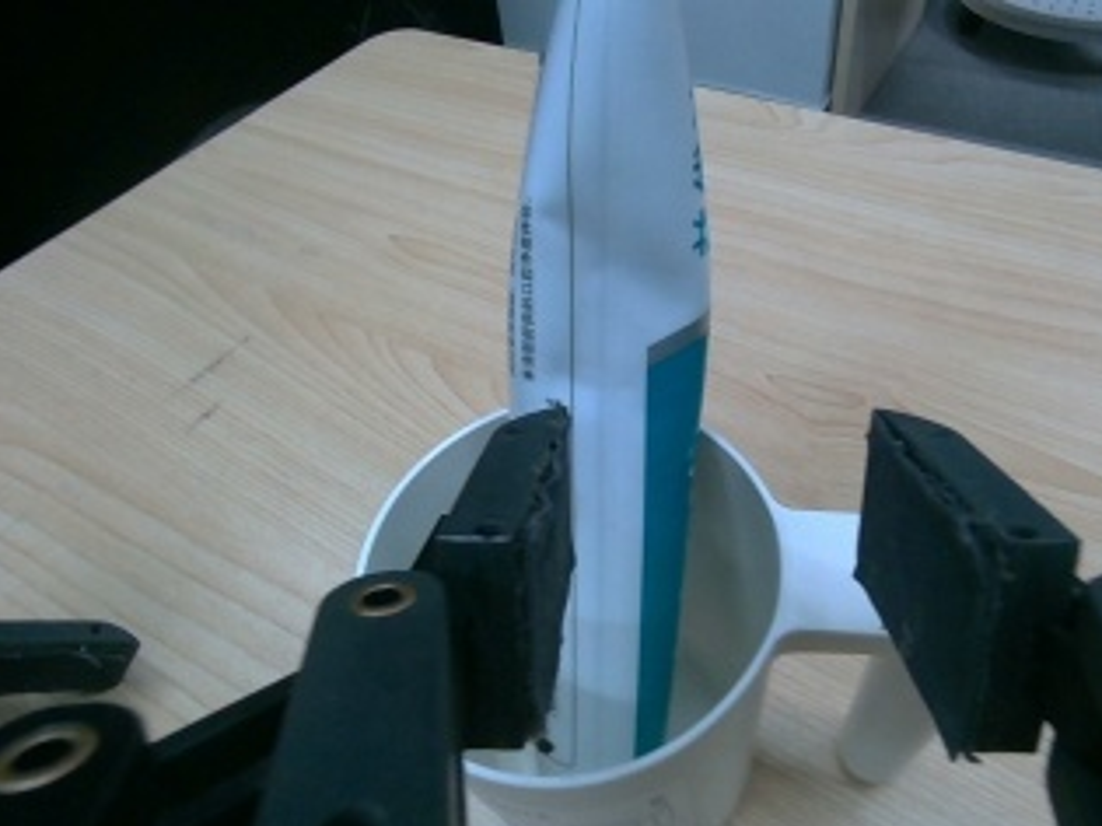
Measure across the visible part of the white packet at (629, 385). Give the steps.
Real size ≈ 3.2 cm
Endpoints: (512, 385), (701, 385)
Size in pixels = 701 − 512 = 189 px
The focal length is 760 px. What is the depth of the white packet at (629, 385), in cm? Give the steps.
Depth = focal length × real size / size in pixels = 760 × 3.2 / 189 = 12.9 cm
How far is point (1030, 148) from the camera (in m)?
1.402
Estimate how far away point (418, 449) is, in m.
0.273
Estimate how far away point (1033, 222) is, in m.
0.333
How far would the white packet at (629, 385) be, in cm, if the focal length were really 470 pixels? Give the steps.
Depth = focal length × real size / size in pixels = 470 × 3.2 / 189 = 8.0 cm
